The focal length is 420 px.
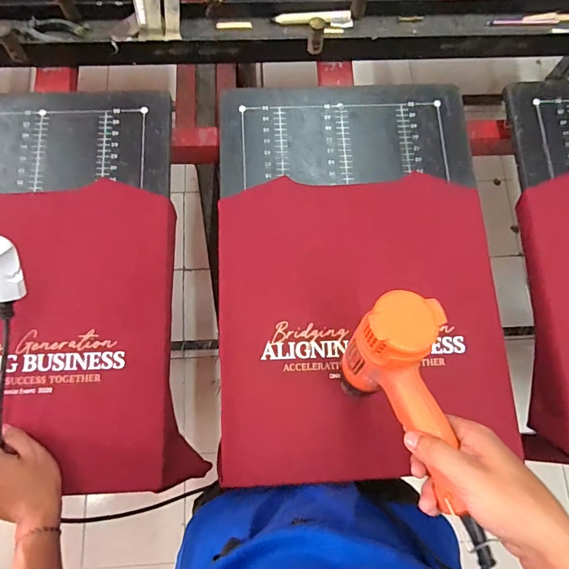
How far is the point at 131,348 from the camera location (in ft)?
1.912

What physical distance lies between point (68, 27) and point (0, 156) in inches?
9.62

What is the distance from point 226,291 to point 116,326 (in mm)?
161

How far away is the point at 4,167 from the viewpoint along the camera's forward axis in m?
0.652

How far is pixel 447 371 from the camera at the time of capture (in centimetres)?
60.2

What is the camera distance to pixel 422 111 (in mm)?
687

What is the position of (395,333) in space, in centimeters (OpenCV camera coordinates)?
(9.5, 4.2, 35.8)

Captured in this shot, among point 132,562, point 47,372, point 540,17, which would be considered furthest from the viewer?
point 132,562

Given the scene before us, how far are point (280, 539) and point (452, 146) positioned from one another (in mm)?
610

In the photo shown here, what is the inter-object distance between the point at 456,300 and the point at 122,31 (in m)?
0.690

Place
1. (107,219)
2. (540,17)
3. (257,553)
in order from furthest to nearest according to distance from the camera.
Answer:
(540,17) → (107,219) → (257,553)

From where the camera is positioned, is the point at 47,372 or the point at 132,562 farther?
the point at 132,562

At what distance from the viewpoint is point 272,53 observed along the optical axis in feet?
2.369

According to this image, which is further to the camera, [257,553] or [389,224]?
[389,224]

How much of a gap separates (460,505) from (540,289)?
0.436 metres

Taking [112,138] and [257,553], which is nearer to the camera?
[257,553]

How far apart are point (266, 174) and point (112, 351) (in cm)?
34.7

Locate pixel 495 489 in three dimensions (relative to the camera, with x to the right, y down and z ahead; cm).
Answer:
(15.5, 15.1, 30.8)

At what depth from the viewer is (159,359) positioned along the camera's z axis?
1.915 feet

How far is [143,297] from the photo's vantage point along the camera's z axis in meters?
0.600

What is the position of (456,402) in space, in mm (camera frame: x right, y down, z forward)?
(244, 168, 593)

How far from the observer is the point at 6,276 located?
1.390 feet

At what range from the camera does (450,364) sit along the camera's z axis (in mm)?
603
